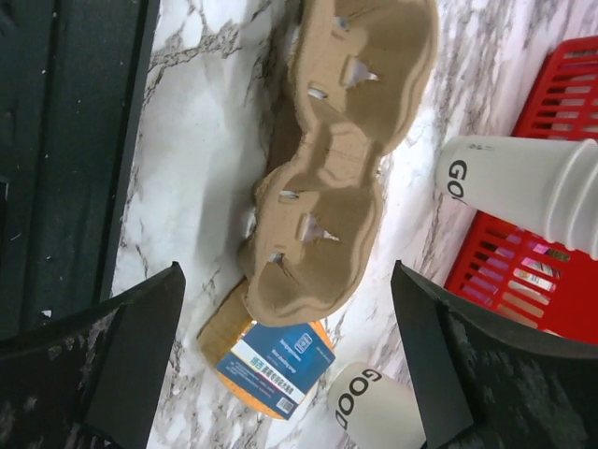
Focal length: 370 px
How far must I translate sideways so my jaws align with the red basket near column 534, row 281 in cm?
=> 25.6 right
how much to nudge the hand left or right for the cup near column 375, row 409
Report lengths in cm.
=> 7.4 right
Give the along-axis distance from the fingertip plane to the cup near column 375, row 409. Report lengths in cm. Leave out the unit.
=> 0.6
